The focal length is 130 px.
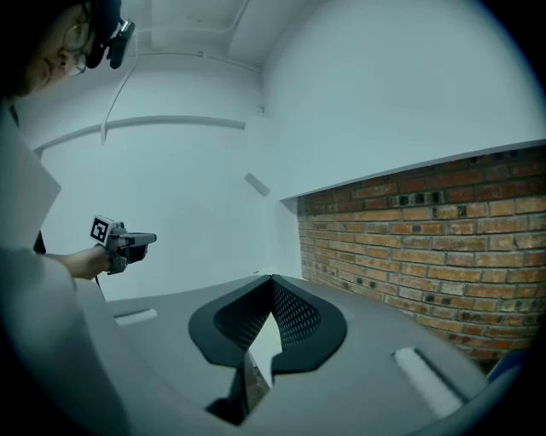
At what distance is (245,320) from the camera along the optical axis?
0.073m

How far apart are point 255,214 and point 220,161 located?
518 mm

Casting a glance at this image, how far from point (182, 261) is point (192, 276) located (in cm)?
13.5

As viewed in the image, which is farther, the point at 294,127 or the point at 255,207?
the point at 255,207

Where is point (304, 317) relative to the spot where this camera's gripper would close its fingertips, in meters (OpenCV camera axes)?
(0.026, 0.010, -0.042)

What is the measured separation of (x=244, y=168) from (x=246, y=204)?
1.027 feet

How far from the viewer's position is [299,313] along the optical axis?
0.068 metres

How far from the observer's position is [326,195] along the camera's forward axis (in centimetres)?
76.5

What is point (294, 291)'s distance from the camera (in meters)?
0.076

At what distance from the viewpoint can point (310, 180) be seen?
2.209 feet

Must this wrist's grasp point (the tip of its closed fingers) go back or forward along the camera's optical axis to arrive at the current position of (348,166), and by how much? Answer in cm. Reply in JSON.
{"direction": "forward", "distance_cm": 35.8}

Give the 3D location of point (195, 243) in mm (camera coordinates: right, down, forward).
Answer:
(-565, 220, 841)

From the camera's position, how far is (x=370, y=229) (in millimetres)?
531

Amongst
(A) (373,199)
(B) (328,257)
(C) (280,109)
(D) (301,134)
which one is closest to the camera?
(A) (373,199)

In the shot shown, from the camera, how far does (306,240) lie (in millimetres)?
956

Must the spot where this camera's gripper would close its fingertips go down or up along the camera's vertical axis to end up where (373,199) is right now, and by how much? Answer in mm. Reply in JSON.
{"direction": "up", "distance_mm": 119}

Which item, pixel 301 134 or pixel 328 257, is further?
pixel 328 257

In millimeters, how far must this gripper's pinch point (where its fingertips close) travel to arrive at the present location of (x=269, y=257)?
1016

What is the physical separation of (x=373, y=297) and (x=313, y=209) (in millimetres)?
647

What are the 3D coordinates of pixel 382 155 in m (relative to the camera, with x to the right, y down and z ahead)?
(0.373, -0.200, 0.338)

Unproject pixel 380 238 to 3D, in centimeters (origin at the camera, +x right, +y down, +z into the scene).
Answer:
(49.3, 11.6, 48.8)

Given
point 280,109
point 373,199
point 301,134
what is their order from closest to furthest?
1. point 373,199
2. point 301,134
3. point 280,109

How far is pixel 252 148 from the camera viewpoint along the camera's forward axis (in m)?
0.909

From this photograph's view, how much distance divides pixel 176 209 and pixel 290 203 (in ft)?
2.842

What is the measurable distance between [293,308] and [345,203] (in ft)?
2.304

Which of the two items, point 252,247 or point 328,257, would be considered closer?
point 328,257

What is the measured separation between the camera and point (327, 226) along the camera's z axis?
77.5cm
